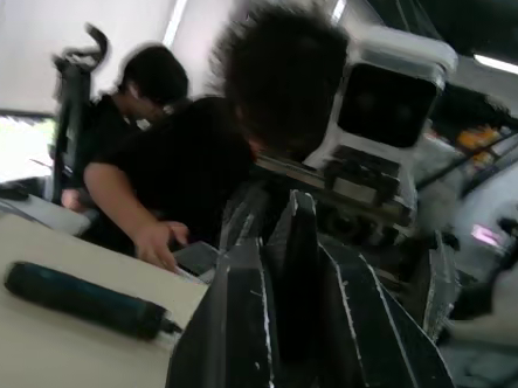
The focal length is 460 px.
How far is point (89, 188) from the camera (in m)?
0.977
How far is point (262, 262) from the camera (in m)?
0.084
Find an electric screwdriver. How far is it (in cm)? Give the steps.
Pixel: (60, 291)
Opposite edges: (87, 321), (99, 286)
Size in the image = sqrt((99 - 87)^2 + (321 - 286)^2) = 37 px
Actual size ≈ 3.8 cm
Distance = focal length * actual size / size in the image = 460 * 3.8 / 37 = 47.2 cm
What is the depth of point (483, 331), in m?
0.357
